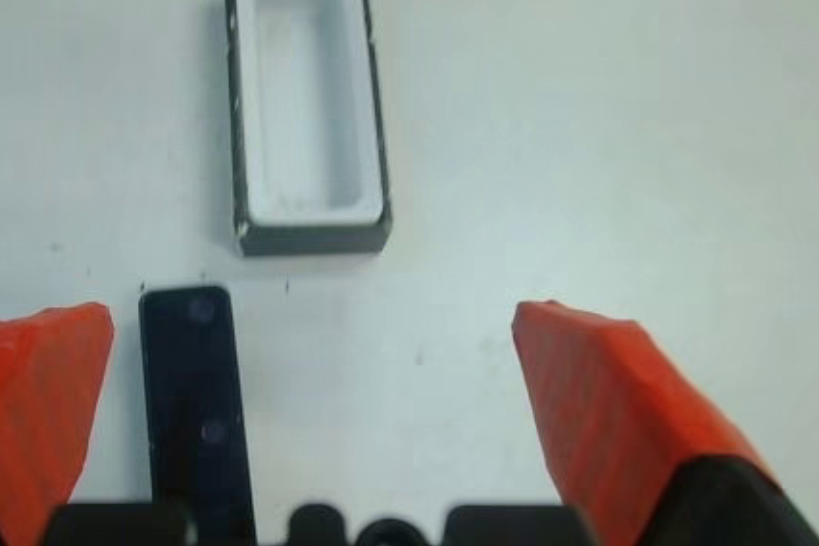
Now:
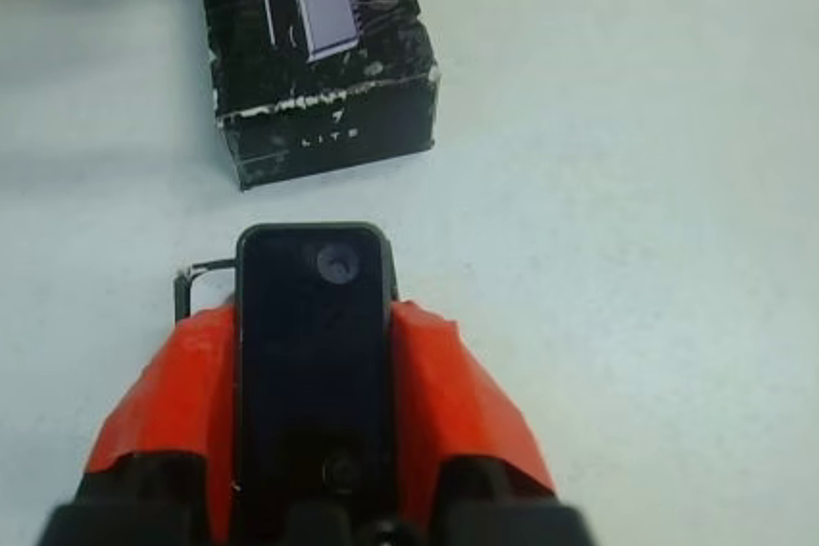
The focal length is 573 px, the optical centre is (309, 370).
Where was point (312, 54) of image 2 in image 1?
out of view
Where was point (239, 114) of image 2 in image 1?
out of view
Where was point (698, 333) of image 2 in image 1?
[543, 48]
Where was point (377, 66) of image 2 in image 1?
out of view
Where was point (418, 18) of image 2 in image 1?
out of view
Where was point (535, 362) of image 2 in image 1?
[447, 52]
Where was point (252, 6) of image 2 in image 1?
out of view
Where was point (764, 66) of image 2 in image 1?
out of view
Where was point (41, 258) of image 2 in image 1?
out of view
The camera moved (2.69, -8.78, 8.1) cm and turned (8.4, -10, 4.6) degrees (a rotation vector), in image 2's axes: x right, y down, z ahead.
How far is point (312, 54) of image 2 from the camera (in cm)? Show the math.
Match in image 1: out of view, so can't triangulate
Depth ≈ 13.7 cm
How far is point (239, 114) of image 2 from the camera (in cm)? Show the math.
Match in image 1: out of view, so can't triangulate
Depth ≈ 13.4 cm
